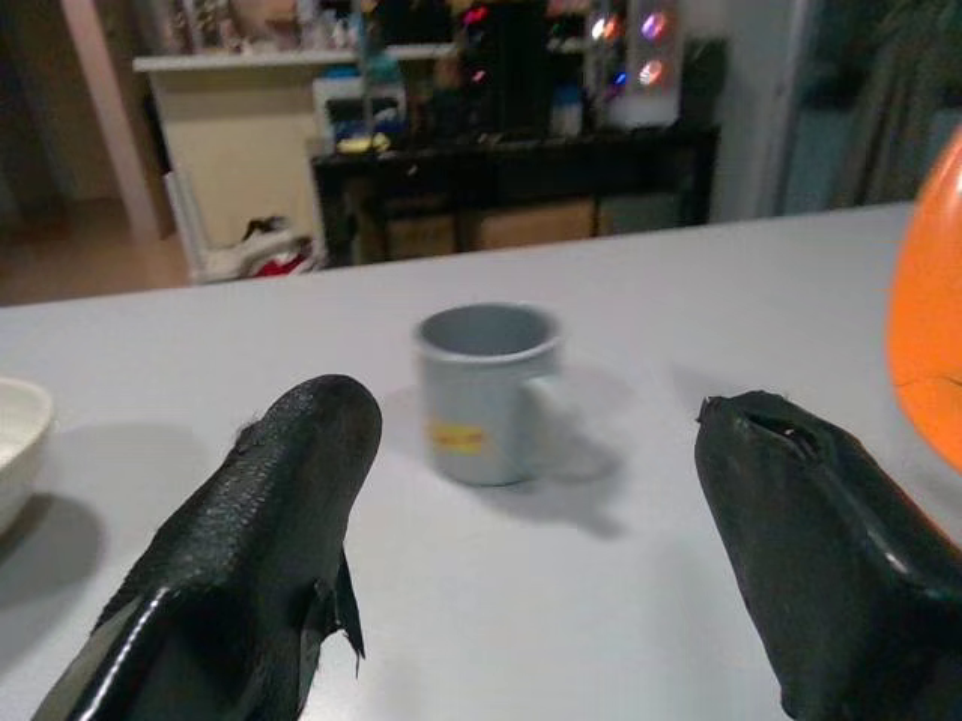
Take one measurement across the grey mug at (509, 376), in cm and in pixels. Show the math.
Actual size ~ 10.7 cm
Edge pixels: (500, 304), (522, 480)
Size in the image = sqrt((522 - 500)**2 + (480 - 304)**2) = 177 px
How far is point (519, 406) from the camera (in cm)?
31.5
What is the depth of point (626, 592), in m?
0.264
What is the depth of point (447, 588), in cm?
27.0
